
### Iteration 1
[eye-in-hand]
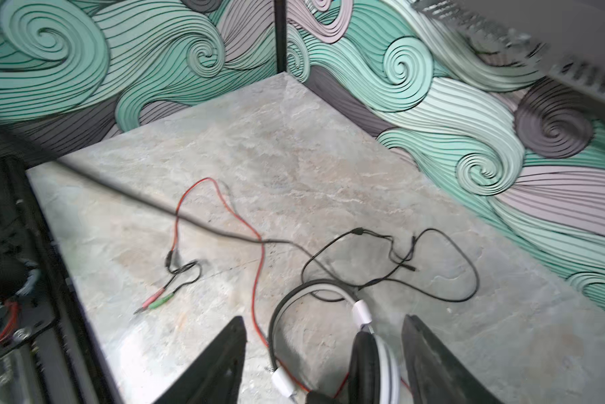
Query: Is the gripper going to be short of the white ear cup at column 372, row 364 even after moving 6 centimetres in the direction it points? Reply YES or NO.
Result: YES
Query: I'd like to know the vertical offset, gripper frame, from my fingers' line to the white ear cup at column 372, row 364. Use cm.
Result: down by 22.0 centimetres

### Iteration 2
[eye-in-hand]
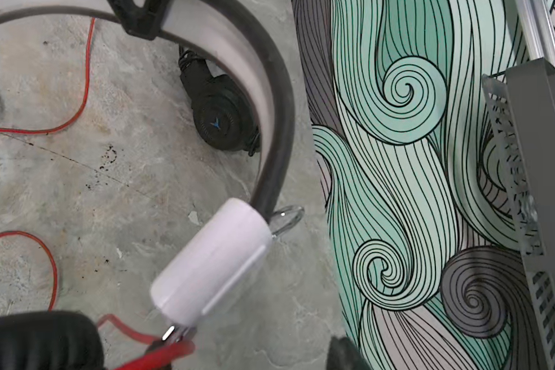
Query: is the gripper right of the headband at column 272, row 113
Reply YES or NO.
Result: NO
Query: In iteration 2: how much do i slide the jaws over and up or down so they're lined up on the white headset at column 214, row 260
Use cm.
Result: left by 0.8 centimetres, then up by 1.2 centimetres
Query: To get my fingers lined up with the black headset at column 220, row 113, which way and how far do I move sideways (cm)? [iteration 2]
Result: left by 3.2 centimetres
